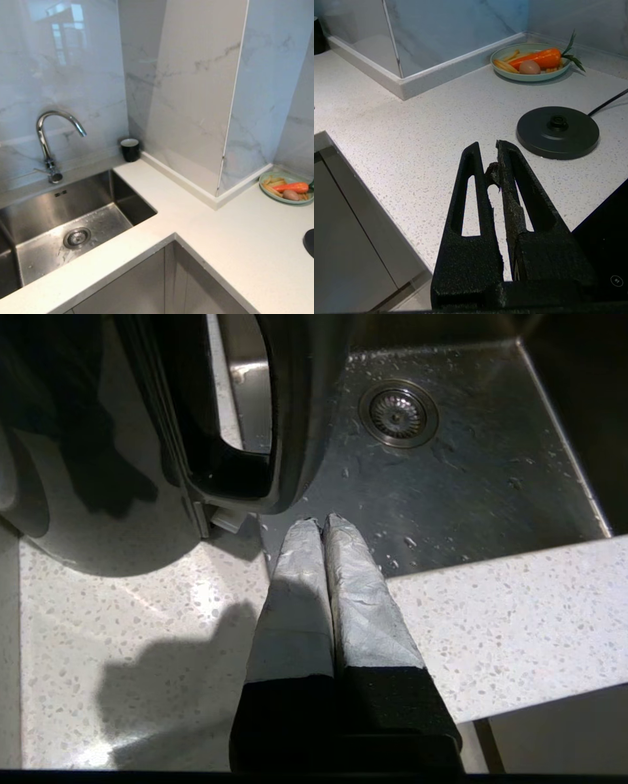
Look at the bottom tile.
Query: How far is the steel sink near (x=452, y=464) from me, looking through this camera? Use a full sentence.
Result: The camera is separated from the steel sink near (x=452, y=464) by 24.2 inches.
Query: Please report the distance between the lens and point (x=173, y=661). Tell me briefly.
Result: From the lens, point (x=173, y=661) is about 10.0 inches away.
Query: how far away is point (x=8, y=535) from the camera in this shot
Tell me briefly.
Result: Looking through the camera, point (x=8, y=535) is about 9.9 inches away.
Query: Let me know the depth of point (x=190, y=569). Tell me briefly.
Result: The camera's distance to point (x=190, y=569) comes out to 10.9 inches.
